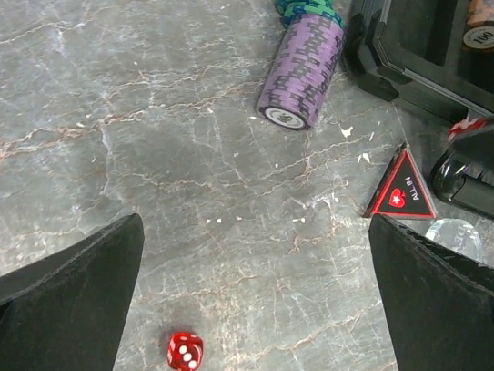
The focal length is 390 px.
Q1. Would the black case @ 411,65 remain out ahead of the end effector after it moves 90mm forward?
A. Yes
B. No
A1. A

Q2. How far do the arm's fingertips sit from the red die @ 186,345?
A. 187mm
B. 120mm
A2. B

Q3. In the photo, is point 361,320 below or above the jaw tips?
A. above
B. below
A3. B

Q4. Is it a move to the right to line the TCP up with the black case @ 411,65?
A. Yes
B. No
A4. A

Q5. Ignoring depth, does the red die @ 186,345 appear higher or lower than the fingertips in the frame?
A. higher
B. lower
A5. B

